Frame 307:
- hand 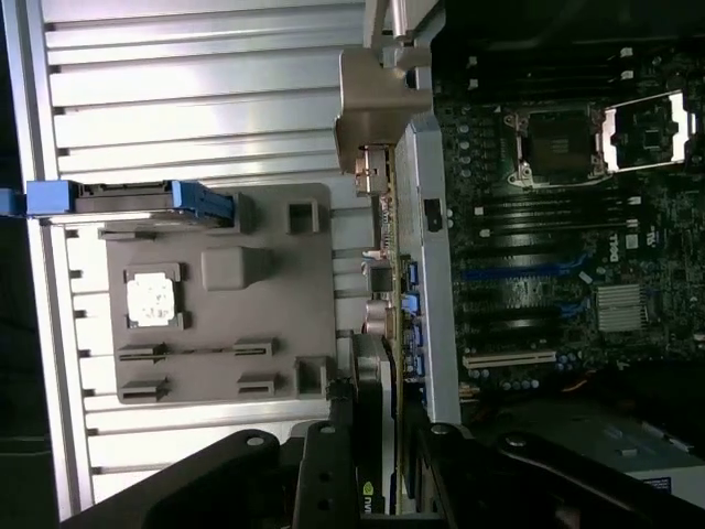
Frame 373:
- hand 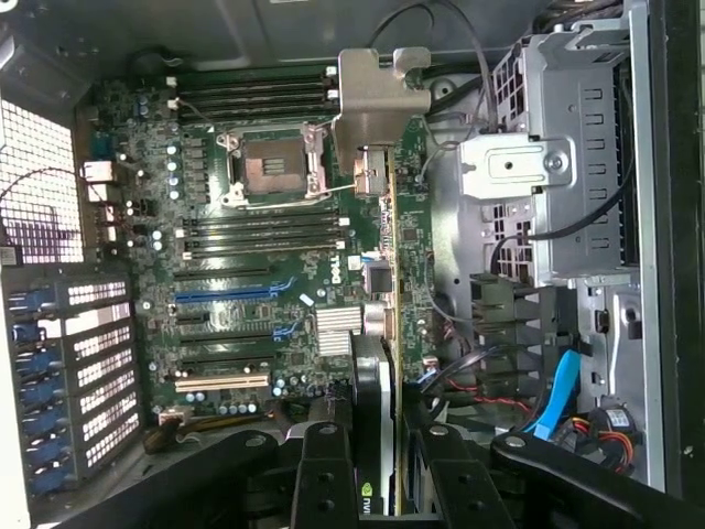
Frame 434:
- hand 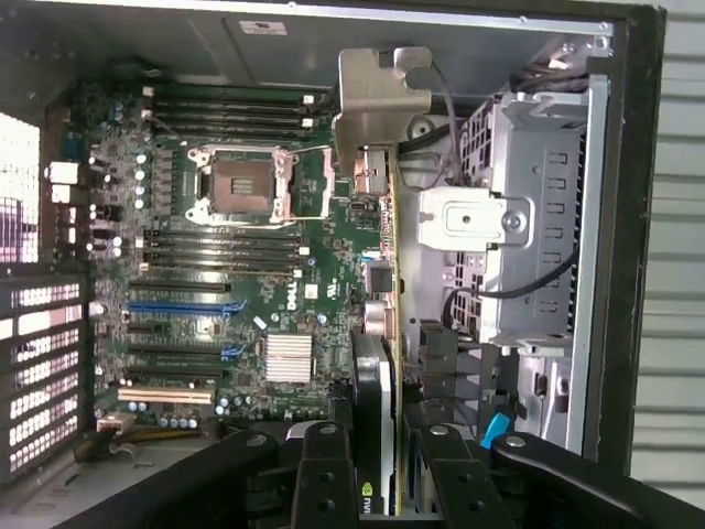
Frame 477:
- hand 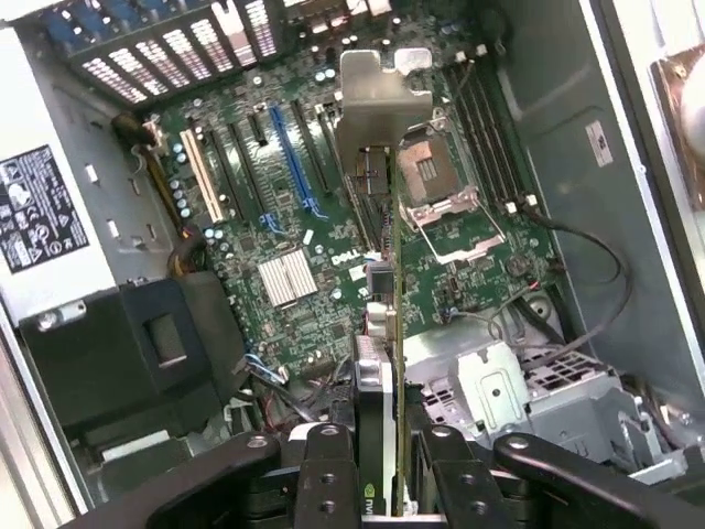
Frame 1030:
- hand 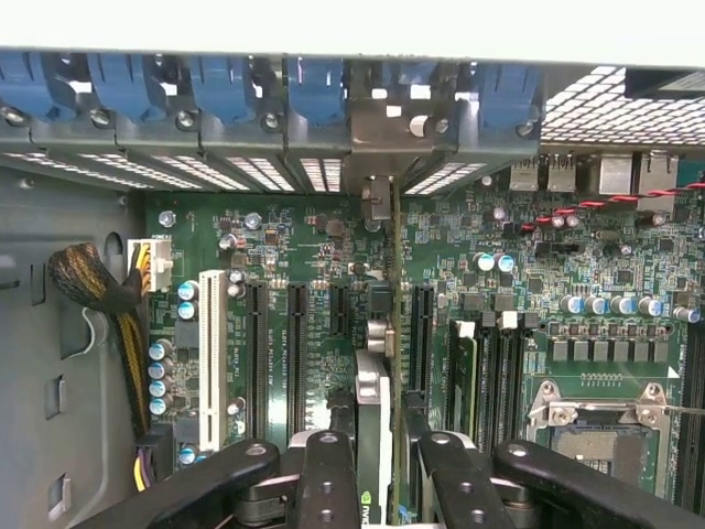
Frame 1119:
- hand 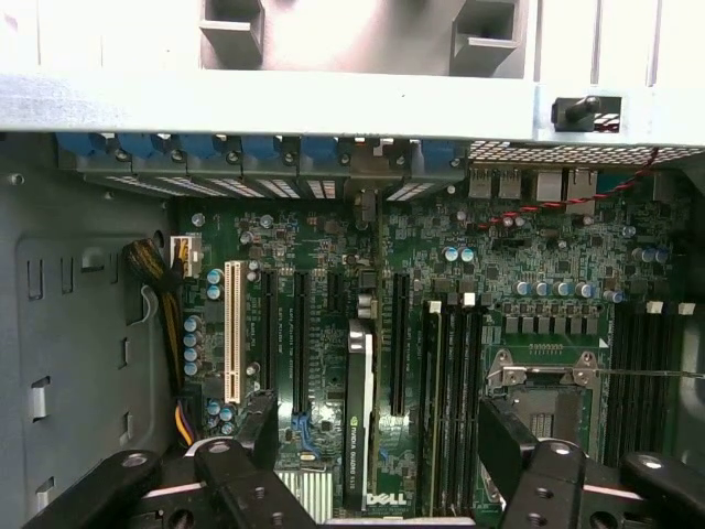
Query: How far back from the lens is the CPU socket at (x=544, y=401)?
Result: 28.0 centimetres.
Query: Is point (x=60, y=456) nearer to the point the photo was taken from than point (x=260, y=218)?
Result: Yep.
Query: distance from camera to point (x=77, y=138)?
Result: 14.2 centimetres.
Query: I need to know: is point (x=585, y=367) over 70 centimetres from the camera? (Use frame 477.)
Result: Nope.
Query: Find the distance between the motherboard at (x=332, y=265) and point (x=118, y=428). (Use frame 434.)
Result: 24.3 centimetres.
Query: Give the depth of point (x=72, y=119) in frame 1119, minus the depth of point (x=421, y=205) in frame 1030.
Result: -10.0 centimetres.
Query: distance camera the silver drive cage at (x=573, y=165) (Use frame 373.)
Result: 33.2 centimetres.
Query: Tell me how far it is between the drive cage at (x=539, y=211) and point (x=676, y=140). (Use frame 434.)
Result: 23.1 centimetres.
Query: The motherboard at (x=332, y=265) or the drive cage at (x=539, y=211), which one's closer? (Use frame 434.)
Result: The drive cage.
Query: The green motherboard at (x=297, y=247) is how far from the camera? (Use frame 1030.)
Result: 21.5 centimetres.
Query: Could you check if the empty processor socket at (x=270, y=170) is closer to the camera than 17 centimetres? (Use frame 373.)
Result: Nope.
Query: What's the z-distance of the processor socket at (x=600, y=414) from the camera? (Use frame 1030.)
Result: 22.2 centimetres.
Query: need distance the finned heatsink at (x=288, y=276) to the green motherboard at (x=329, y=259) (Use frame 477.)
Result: 4.2 centimetres.
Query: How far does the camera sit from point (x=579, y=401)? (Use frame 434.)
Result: 27.1 centimetres.
